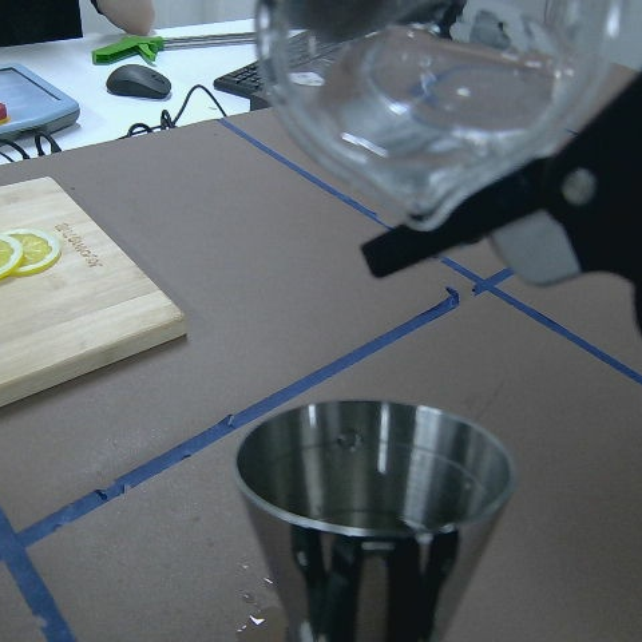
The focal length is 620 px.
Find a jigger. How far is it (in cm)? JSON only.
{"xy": [377, 498], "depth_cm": 11.8}
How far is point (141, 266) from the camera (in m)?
0.496
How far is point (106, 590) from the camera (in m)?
0.292
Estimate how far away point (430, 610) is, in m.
0.095
